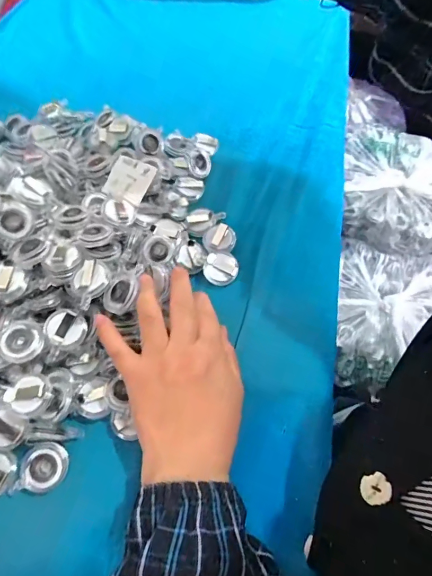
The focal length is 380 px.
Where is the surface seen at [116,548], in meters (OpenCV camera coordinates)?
(-0.067, 0.173, 0.265)

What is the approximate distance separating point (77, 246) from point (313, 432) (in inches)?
9.38

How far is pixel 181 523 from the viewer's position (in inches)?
8.48

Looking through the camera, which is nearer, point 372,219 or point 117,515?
point 117,515

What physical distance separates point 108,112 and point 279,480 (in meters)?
0.420

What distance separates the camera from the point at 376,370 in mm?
580

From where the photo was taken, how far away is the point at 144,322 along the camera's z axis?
27.3 cm

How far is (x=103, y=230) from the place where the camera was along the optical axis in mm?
324

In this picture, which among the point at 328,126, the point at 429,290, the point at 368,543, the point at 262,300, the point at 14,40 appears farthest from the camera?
the point at 429,290

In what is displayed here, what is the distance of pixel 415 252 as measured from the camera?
67.2 cm

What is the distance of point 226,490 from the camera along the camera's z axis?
0.782 ft

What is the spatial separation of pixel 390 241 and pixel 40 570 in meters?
0.625

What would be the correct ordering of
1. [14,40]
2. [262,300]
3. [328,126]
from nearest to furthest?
[262,300] < [328,126] < [14,40]

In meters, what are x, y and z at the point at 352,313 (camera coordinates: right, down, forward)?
(0.214, 0.037, 0.601)

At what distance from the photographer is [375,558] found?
0.266 metres

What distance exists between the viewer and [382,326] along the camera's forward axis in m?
0.598

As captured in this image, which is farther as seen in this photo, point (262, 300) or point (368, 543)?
point (262, 300)

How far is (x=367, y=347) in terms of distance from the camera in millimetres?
591

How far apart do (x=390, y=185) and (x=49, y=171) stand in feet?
1.819

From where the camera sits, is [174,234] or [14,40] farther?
[14,40]

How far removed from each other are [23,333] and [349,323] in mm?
474

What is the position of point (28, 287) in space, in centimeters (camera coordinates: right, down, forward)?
(-15.4, -0.2, 31.0)

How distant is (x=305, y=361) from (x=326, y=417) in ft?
0.150
